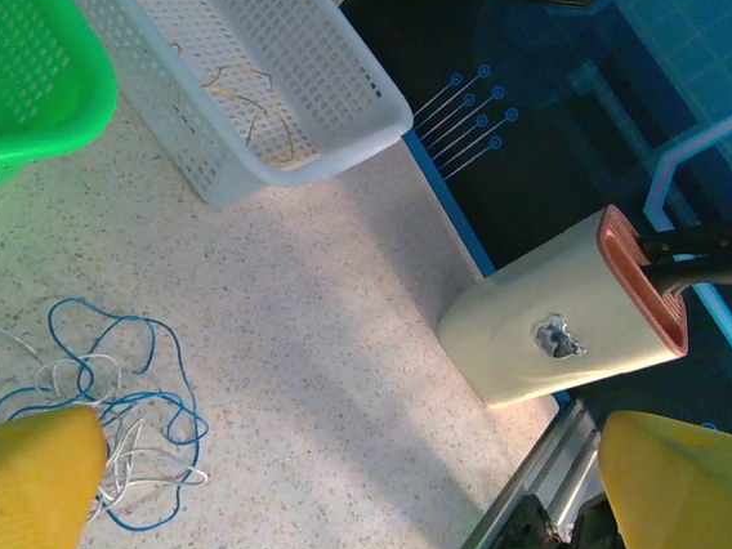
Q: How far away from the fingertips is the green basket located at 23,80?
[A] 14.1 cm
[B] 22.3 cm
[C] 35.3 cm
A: C
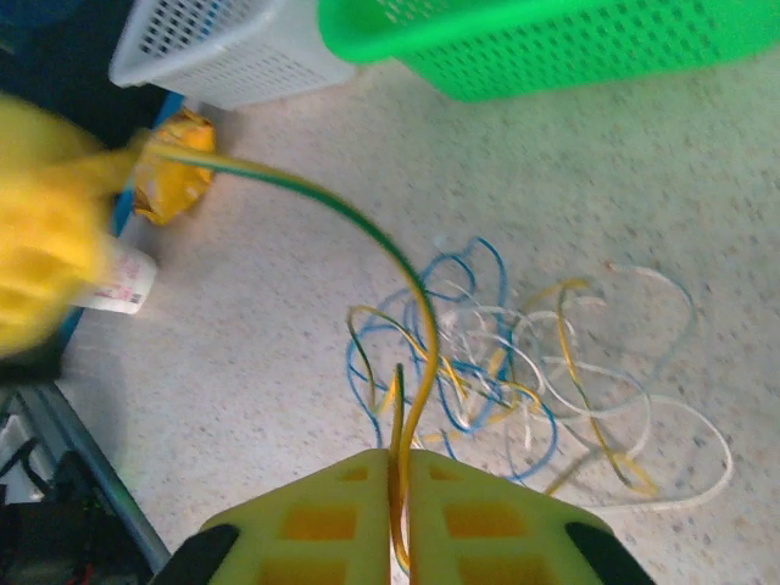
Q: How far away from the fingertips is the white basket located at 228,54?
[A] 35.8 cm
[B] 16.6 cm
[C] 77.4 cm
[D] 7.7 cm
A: A
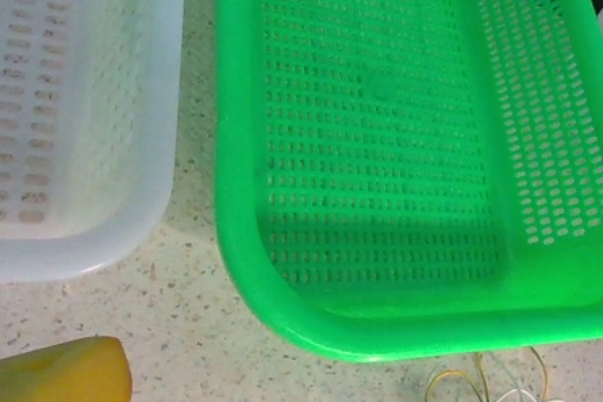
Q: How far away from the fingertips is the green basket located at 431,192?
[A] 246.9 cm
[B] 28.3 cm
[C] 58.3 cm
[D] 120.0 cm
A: B
